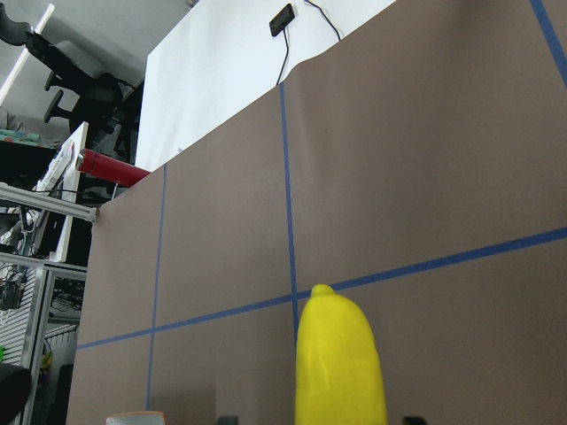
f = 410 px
Need to know the nearer one: the spot at (x=226, y=158) or the spot at (x=512, y=19).
1) the spot at (x=226, y=158) 2) the spot at (x=512, y=19)
Answer: 2) the spot at (x=512, y=19)
camera-to-spot at (x=263, y=350) minus camera-to-spot at (x=412, y=204)?
1) 4 in 2) 6 in
Answer: 1) 4 in
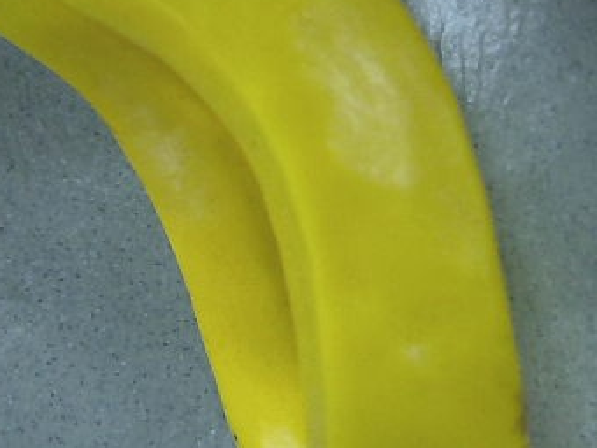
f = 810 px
Need to know the nearer one: the spot at (x=395, y=290) or the spot at (x=65, y=410).
1) the spot at (x=395, y=290) 2) the spot at (x=65, y=410)
Answer: 1) the spot at (x=395, y=290)
camera-to-spot at (x=13, y=69) minus camera-to-spot at (x=395, y=339)?
1) 4 in 2) 2 in
Answer: 1) 4 in
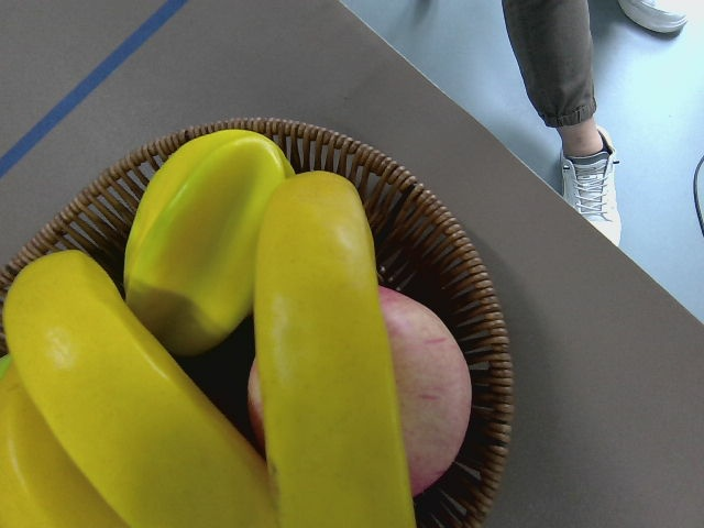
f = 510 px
Need to know the nearer one: the spot at (x=122, y=494) or the spot at (x=562, y=411).
1) the spot at (x=122, y=494) 2) the spot at (x=562, y=411)
Answer: 1) the spot at (x=122, y=494)
camera-to-spot at (x=545, y=365) minus camera-to-spot at (x=144, y=474)? Round it.
Answer: 4 in.
